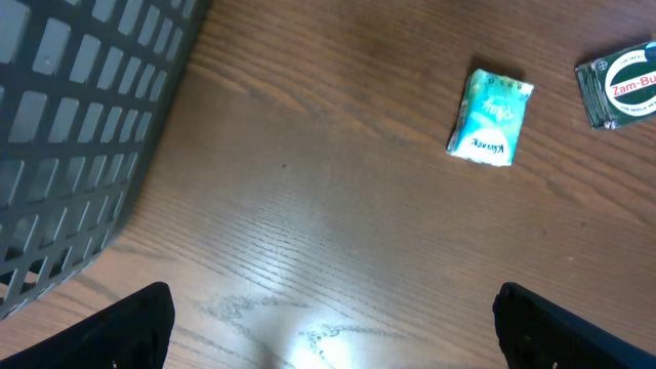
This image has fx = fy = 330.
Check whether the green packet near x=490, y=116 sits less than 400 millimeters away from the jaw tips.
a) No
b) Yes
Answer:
b)
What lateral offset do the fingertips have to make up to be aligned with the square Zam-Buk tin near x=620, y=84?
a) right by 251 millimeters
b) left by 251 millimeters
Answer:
a)
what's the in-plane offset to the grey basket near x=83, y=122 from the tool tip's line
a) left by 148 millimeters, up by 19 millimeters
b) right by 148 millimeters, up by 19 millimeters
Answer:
a)
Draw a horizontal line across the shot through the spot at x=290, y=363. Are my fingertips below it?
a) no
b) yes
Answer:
a)
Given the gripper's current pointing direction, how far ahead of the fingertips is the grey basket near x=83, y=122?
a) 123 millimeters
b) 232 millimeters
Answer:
a)
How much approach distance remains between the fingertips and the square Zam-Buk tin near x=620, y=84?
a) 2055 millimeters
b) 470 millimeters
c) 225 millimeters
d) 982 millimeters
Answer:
c)
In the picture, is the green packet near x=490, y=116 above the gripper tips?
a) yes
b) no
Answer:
a)
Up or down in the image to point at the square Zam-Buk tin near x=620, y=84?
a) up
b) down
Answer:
a)
